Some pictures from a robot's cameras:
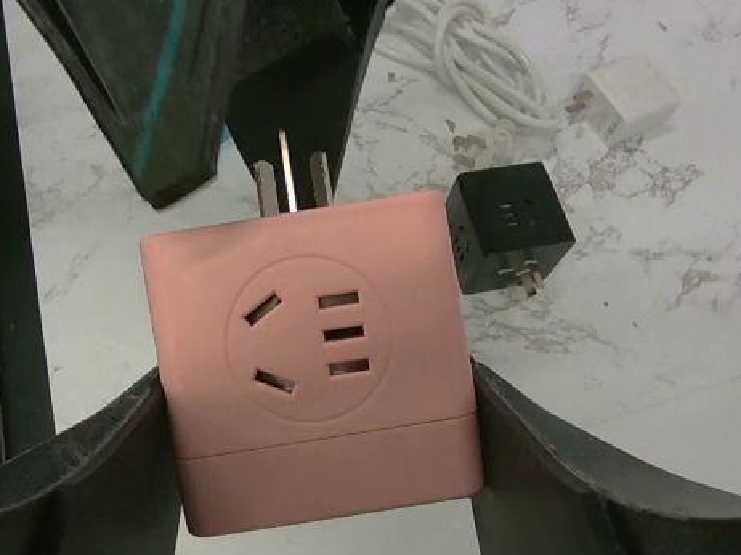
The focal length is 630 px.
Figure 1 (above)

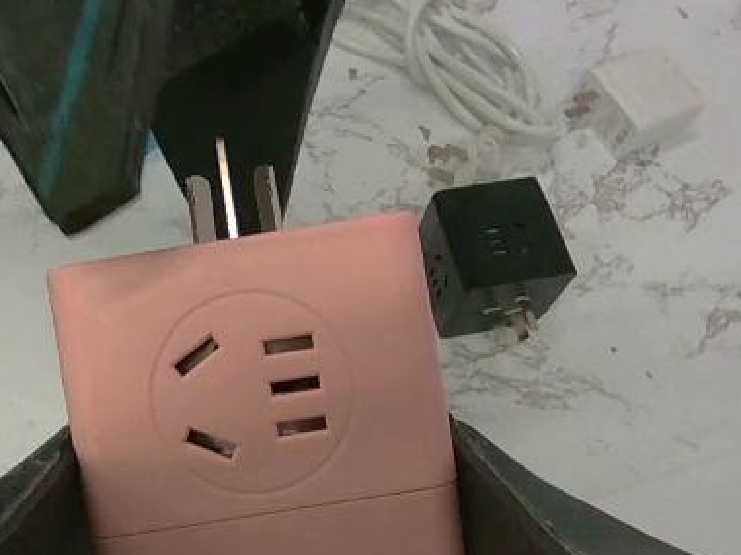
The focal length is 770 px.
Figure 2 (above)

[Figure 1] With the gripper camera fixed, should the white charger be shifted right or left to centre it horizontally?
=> left
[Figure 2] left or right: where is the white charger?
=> right
